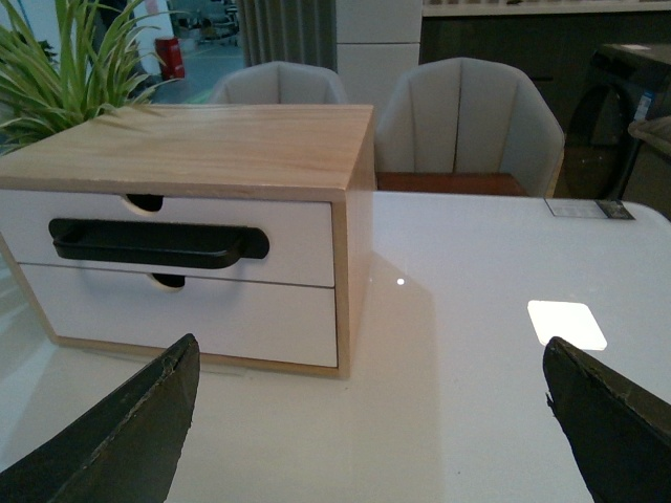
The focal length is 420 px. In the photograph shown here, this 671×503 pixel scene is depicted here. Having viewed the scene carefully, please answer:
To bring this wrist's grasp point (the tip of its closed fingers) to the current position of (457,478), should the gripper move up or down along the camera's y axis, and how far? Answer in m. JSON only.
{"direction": "down", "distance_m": 0.166}

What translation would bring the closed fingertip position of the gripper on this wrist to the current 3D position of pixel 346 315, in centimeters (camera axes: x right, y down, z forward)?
(0.2, 3.1, 27.3)

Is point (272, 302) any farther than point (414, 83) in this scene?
No

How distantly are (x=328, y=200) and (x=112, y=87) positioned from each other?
494 millimetres

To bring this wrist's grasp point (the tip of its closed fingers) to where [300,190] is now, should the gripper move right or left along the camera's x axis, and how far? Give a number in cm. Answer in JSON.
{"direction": "left", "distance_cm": 3.5}

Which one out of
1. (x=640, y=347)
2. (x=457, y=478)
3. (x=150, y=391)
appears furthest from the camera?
(x=640, y=347)

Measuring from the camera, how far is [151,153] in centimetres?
39.2

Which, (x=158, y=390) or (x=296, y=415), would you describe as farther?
(x=296, y=415)

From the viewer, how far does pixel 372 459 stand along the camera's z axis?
14.37 inches

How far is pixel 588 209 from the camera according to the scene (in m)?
0.748

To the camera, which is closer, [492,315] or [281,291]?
[281,291]

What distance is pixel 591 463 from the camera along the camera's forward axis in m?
0.084

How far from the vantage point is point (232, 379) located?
1.411 ft

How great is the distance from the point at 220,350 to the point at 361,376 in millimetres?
148

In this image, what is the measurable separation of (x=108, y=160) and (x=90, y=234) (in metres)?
0.072

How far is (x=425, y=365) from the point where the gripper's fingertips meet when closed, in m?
0.374

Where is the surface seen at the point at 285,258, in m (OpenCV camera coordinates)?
(-0.042, 0.002, 0.349)

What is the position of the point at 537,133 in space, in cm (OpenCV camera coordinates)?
(51.6, -31.4, 106.2)

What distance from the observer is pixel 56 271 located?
404 millimetres

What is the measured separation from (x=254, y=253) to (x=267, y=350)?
0.391 feet

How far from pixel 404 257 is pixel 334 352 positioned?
0.266m

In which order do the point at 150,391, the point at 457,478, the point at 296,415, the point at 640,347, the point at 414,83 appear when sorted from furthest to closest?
the point at 414,83 → the point at 640,347 → the point at 296,415 → the point at 457,478 → the point at 150,391

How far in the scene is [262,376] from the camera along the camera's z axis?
1.423ft

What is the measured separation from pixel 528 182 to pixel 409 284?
69.7 cm

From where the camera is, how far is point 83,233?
356mm

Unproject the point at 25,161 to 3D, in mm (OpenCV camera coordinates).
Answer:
(-287, -88, 383)

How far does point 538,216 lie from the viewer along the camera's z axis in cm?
73.2
